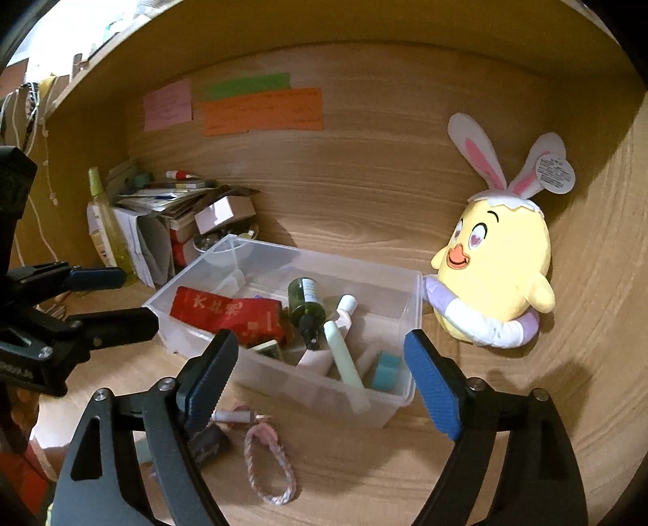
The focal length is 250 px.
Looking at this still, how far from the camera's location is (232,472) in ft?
0.493

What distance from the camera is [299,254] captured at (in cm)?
30.5

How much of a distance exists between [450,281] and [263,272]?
242 mm

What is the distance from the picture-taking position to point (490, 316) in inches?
7.74

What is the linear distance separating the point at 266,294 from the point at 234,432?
0.200 m

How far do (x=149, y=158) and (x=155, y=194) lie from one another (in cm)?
17.9

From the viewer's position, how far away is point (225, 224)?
36.5 centimetres

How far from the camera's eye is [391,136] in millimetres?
291

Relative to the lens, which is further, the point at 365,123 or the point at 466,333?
the point at 365,123

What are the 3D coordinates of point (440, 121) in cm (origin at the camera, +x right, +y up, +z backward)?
(15.7, 19.2, -25.7)

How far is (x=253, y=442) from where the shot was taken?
0.179m

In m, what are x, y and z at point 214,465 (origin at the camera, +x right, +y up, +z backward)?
(-0.091, -0.172, -0.153)

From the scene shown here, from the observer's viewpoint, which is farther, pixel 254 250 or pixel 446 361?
pixel 254 250

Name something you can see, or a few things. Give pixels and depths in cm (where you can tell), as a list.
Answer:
- dark green bottle (307,302): 27.1 cm
- red packet (227,314): 25.8 cm
- yellow bunny plush (498,279): 19.4 cm
- clear plastic bin (389,401)
- pale green tube (344,360): 22.2 cm

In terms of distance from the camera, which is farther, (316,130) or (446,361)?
(316,130)

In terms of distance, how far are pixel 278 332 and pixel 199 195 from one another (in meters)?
0.258

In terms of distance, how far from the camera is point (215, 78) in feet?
0.965

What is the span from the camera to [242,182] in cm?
39.1
